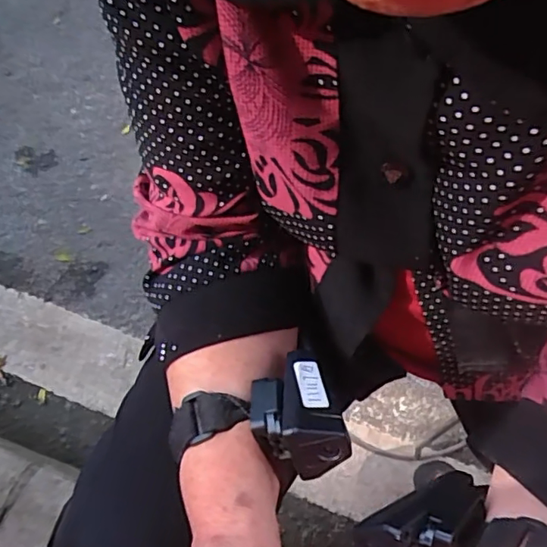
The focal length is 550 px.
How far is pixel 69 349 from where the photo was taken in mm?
1040

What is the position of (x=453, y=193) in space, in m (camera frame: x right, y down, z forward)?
(0.083, -0.037, 0.253)

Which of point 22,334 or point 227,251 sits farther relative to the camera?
point 22,334

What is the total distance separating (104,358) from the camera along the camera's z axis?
1.029m

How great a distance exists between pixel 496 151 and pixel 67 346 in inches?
38.39

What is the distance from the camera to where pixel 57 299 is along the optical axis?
1.082 m

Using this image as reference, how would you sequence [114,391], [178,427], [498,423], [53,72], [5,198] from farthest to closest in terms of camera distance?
1. [53,72]
2. [5,198]
3. [114,391]
4. [498,423]
5. [178,427]

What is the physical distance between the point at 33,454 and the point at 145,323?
294 millimetres

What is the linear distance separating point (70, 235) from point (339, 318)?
92.9 cm

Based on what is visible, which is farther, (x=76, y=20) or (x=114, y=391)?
(x=76, y=20)

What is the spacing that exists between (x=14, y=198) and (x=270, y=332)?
3.369ft

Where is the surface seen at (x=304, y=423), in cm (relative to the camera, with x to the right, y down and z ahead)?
(1.5, 7.1, 26.1)

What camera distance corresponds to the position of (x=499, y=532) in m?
0.242

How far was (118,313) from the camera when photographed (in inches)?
42.12

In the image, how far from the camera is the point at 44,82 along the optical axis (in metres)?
1.291

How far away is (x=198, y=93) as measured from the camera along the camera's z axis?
0.283 metres

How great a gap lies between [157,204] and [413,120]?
18.2 cm

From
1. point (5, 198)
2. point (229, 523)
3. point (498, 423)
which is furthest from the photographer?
point (5, 198)

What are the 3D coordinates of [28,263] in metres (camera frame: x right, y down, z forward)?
(-0.501, -0.021, 1.121)

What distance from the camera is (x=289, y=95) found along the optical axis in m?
0.245

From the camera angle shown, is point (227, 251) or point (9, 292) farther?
point (9, 292)

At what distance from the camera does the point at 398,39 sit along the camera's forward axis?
20.1cm

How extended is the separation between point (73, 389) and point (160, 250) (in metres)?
0.748
